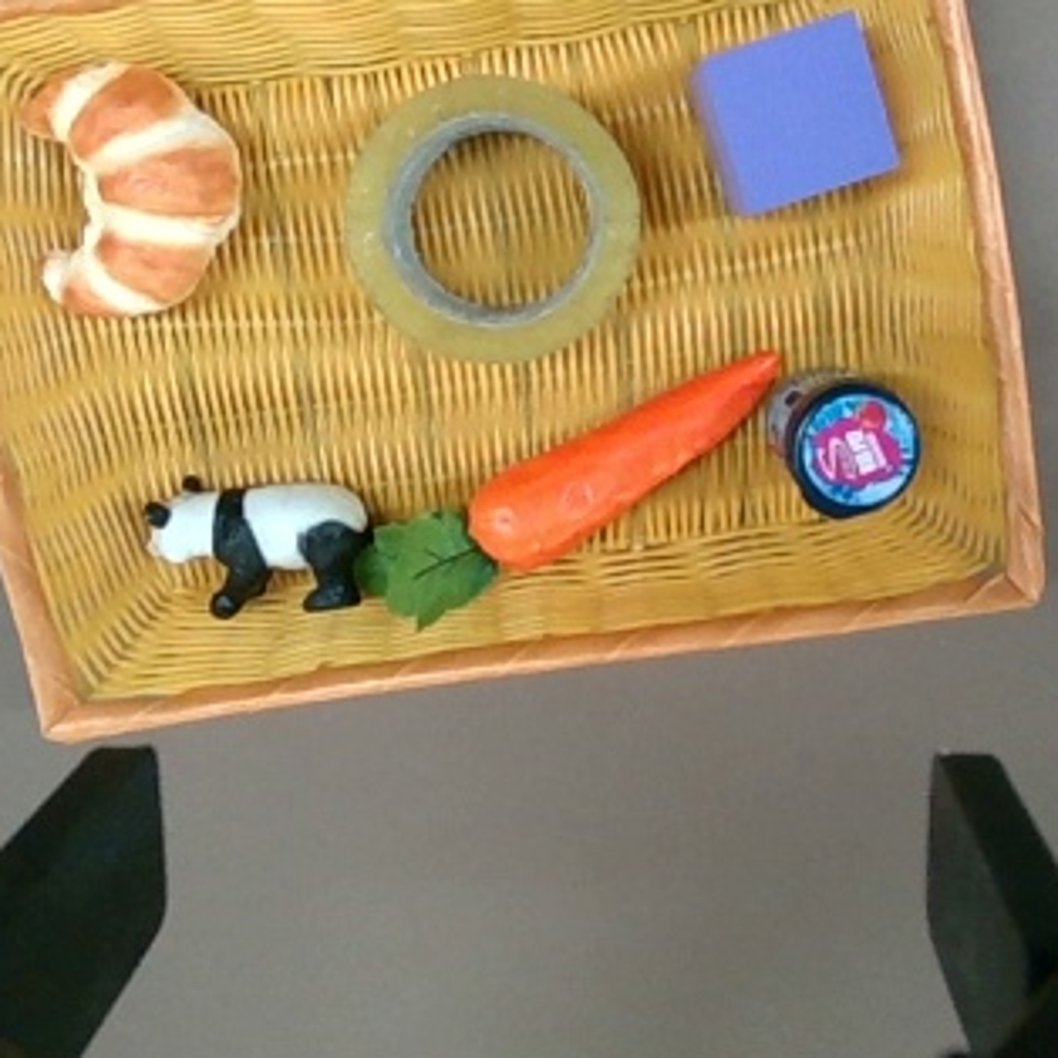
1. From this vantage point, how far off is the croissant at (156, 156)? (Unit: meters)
Approx. 0.494 meters.
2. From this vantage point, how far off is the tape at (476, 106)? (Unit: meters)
Approx. 0.495 meters.
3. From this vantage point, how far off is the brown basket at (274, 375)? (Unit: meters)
Approx. 0.550 meters.
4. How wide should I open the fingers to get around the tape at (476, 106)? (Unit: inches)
Approx. 4.3 inches.
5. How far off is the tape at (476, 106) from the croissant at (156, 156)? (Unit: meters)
Approx. 0.123 meters.
